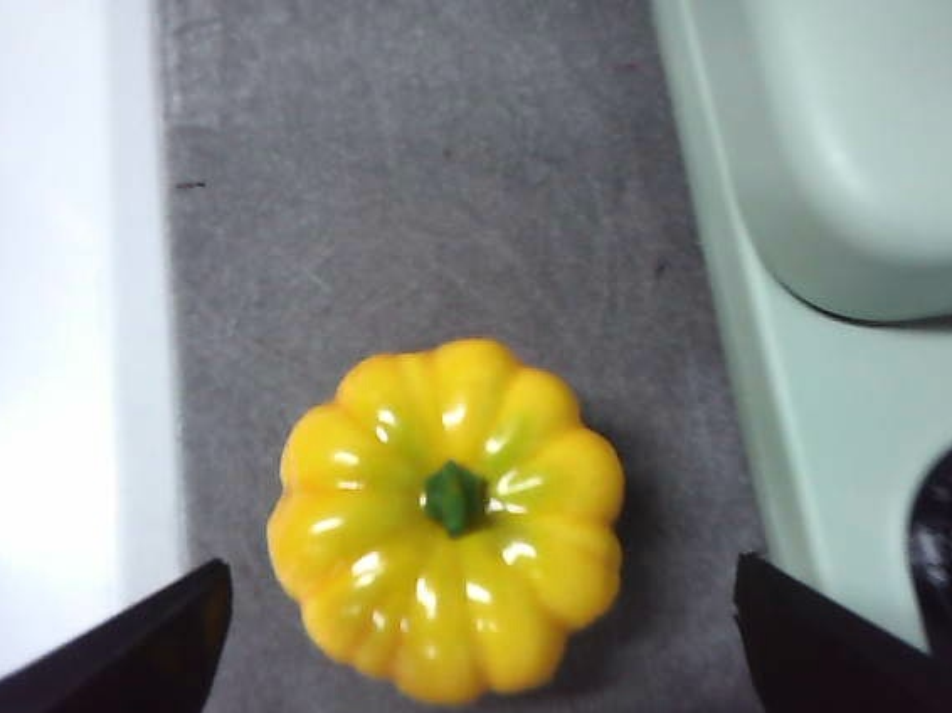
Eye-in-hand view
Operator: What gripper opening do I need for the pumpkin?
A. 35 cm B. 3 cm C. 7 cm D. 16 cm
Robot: C. 7 cm
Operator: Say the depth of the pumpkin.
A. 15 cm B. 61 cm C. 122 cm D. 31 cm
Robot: A. 15 cm
